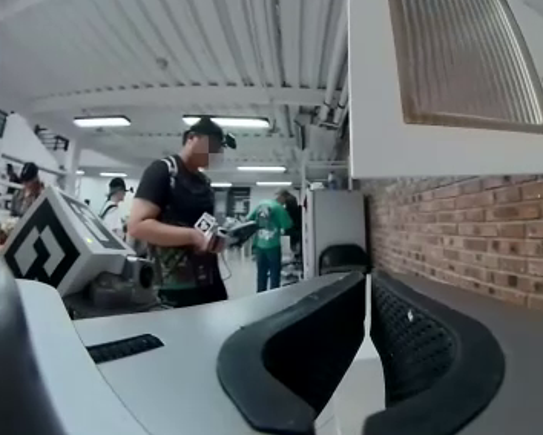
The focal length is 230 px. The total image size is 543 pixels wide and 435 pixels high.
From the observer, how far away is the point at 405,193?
4.202ft

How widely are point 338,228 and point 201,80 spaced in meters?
2.520

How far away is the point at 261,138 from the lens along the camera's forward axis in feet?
12.663

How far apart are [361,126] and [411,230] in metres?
1.302

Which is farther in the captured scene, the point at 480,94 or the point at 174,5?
the point at 174,5

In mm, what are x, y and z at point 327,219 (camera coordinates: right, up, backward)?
(496, -31, -2101)

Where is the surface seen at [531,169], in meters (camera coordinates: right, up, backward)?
(0.250, 0.033, -0.129)

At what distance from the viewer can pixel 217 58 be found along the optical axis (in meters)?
2.315

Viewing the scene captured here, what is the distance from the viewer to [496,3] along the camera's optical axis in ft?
0.402

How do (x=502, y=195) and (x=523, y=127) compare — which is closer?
(x=523, y=127)

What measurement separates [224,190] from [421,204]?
12.105 ft

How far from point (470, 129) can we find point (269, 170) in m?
3.900

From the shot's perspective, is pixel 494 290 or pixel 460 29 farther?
pixel 494 290

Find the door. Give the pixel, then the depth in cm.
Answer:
[457, 39], 14.2 cm

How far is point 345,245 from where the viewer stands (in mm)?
2062

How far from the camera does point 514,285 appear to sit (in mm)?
472

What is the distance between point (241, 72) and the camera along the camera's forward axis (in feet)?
8.282

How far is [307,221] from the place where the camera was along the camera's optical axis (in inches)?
87.22
